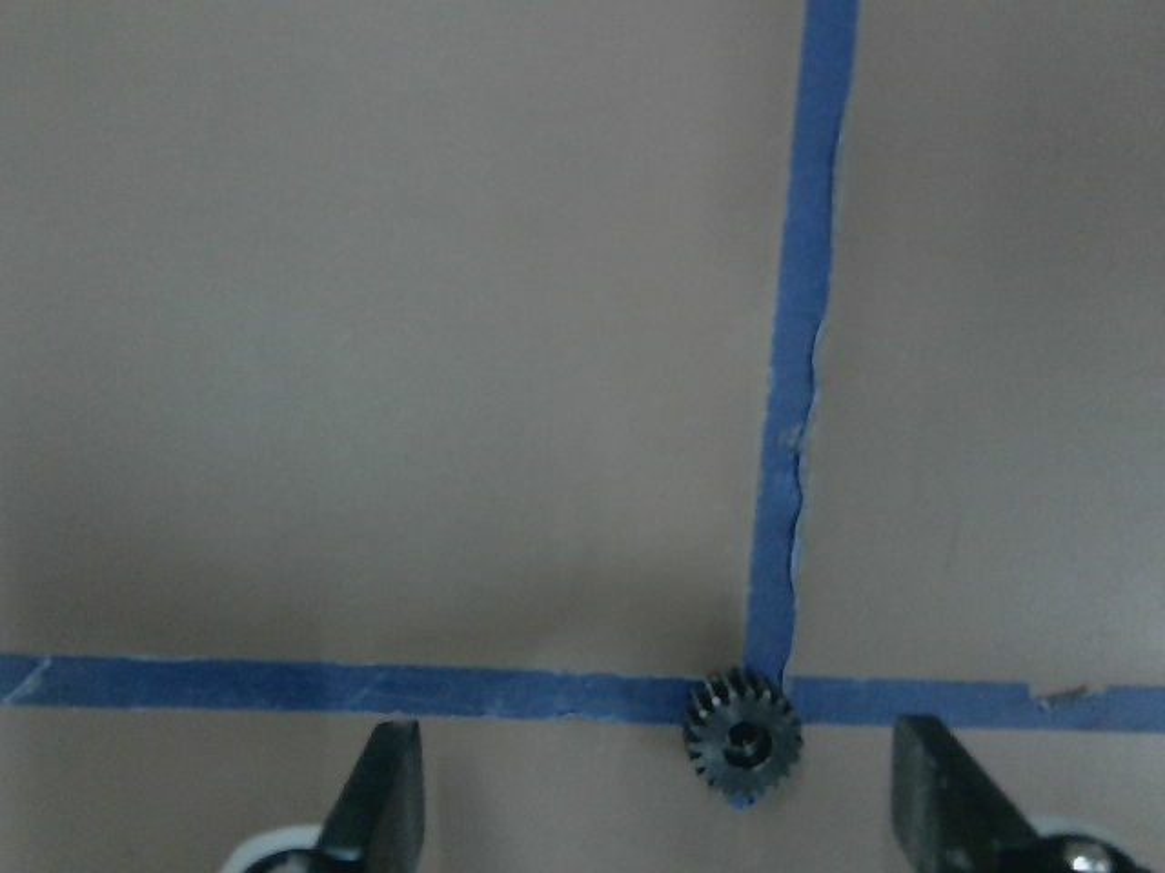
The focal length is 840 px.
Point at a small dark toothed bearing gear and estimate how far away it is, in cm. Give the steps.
Location: (741, 728)
Edge pixels: (695, 689), (781, 775)
Apparent size = sqrt((781 - 695)^2 + (775 - 689)^2) = 122 px
Real size ≈ 2.3 cm
Depth = focal length * real size / apparent size = 840 * 2.3 / 122 = 15.8 cm
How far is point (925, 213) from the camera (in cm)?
16.0
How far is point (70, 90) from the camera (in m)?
0.149
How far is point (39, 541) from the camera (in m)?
0.157
